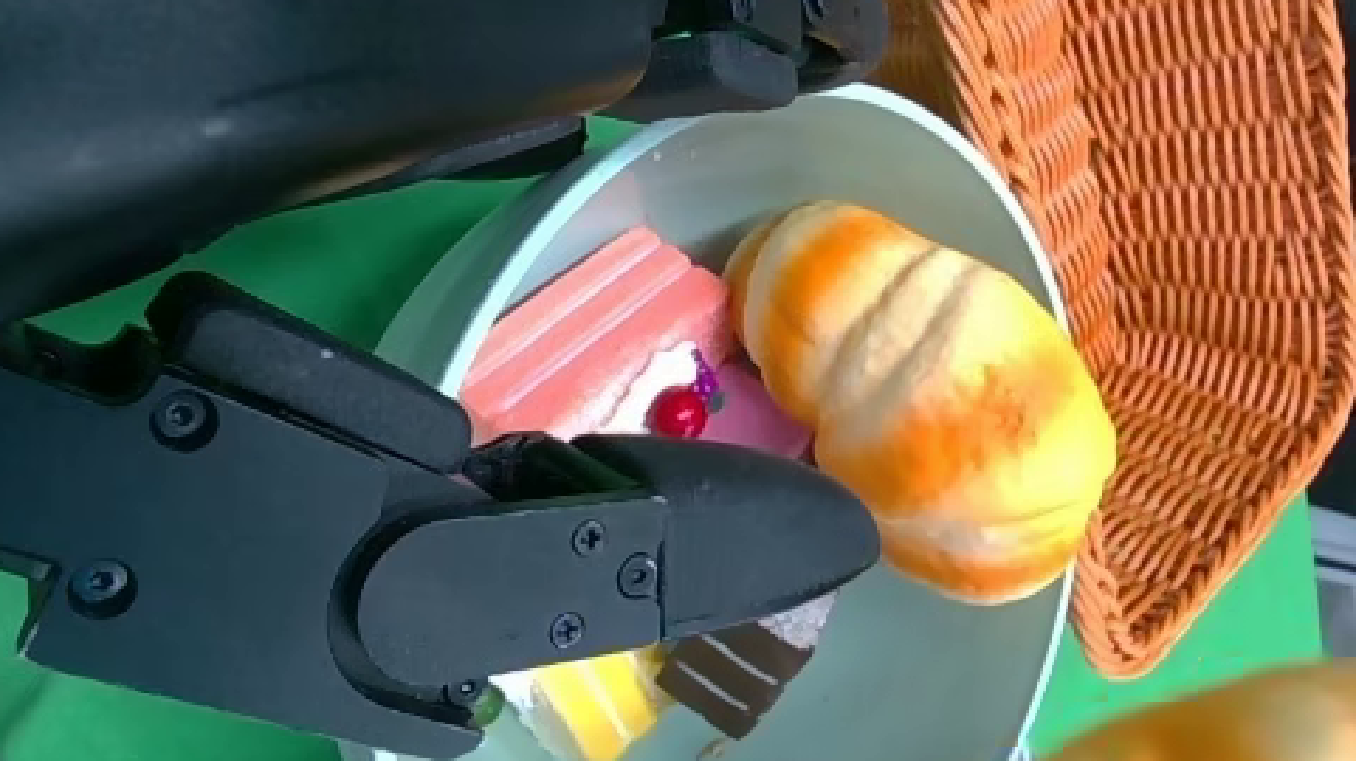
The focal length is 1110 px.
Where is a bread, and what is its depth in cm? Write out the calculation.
Pixel: (942, 393)
Opposite edges: (801, 207), (1064, 564)
Size in pixels = sqrt((1064 - 801)^2 + (564 - 207)^2) = 443 px
Physical size ≈ 9.5 cm
Depth = focal length * physical size / size in pixels = 1110 * 9.5 / 443 = 23.8 cm
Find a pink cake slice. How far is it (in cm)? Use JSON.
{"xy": [559, 359], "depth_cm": 23.7}
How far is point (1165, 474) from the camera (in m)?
0.406
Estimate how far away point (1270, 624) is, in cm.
60.2
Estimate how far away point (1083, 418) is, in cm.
22.4
